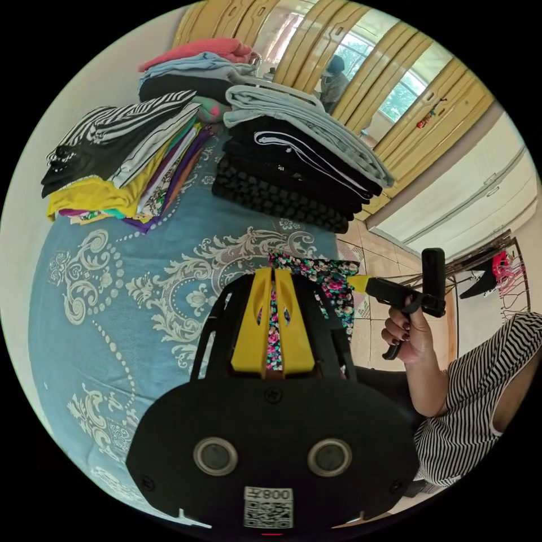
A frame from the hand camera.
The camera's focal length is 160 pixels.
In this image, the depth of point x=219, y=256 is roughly 375 millimeters.
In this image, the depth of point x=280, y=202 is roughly 425 millimeters.
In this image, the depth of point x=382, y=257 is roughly 1598 millimeters.
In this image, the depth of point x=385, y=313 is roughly 1371 millimeters.
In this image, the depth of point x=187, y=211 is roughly 389 millimeters.
